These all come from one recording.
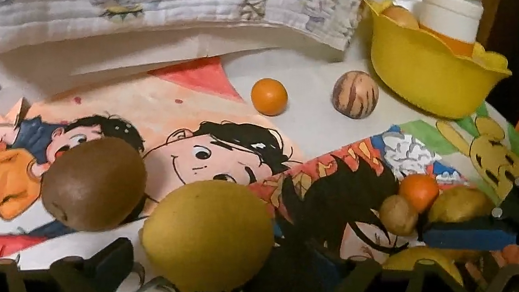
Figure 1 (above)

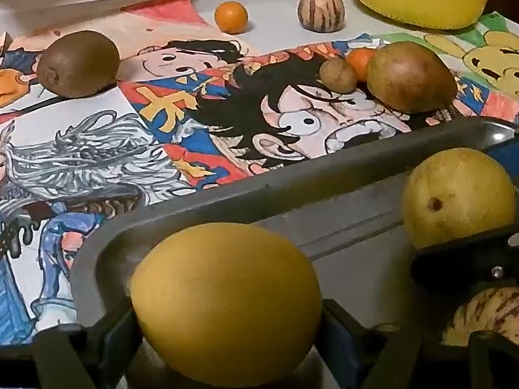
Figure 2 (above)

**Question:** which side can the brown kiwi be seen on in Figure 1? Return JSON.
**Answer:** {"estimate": "left"}

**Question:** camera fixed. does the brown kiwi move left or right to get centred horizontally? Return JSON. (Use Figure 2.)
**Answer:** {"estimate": "right"}

